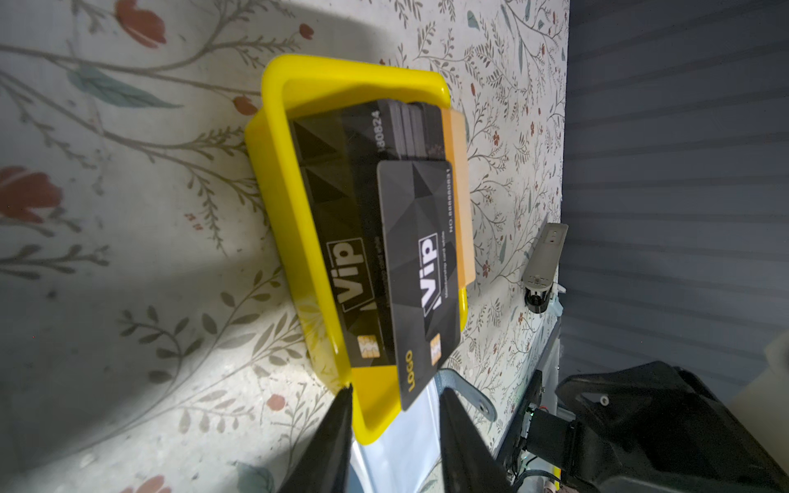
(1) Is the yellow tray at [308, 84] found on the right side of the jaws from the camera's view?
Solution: Nope.
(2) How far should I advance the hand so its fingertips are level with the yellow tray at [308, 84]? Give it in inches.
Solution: About 1.2 inches.
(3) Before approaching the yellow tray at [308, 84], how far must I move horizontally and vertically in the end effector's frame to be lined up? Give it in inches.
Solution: Left: 1.0 inches and up: 3.6 inches.
